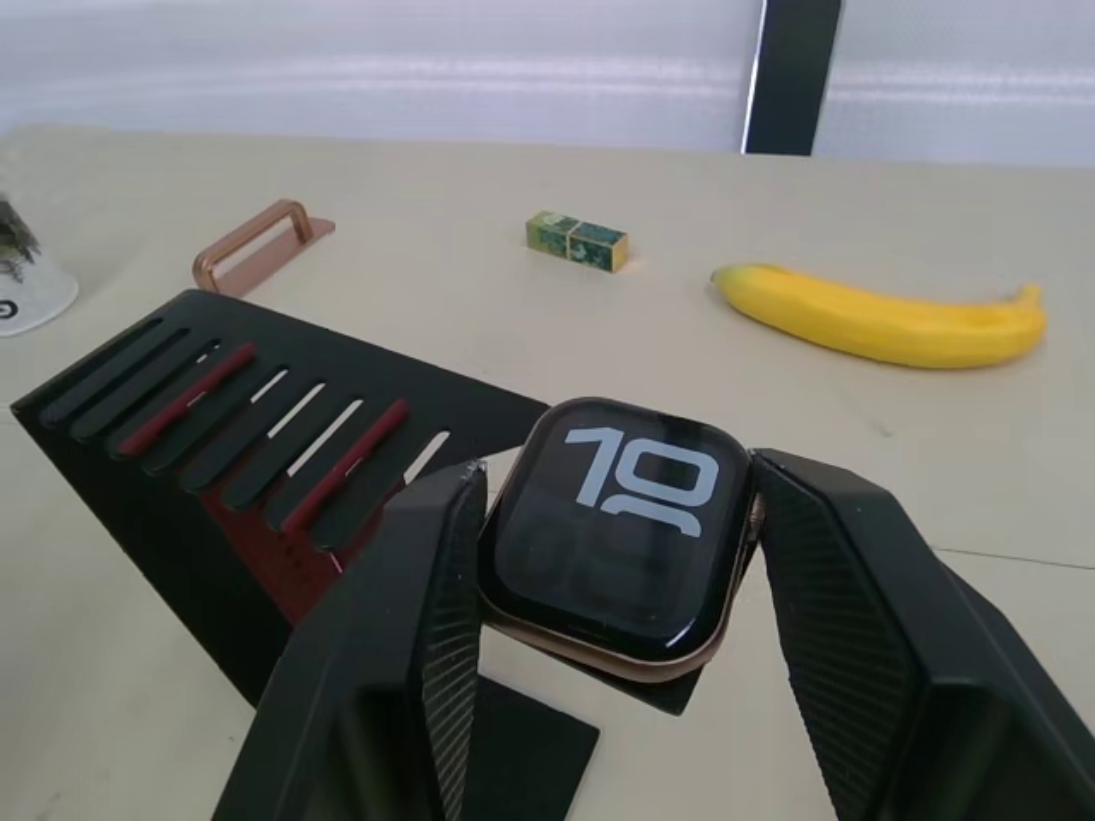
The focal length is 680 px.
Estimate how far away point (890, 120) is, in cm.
70.4
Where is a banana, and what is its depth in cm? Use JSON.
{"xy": [883, 317], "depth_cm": 37.4}
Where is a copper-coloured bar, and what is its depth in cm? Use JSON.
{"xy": [259, 243], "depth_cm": 51.1}
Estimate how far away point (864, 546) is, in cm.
6.9
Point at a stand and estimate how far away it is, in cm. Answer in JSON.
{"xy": [221, 450], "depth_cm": 13.1}
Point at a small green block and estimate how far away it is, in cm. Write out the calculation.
Position in the image: (575, 240)
Edge pixels: (526, 227), (629, 255)
Span in pixels = √((629 − 526)² + (255 − 227)²) = 107 px
True span ≈ 7.7 cm
Distance from the camera = focal length × true span / span in pixels = 680 × 7.7 / 107 = 48.9 cm
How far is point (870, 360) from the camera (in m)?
0.388
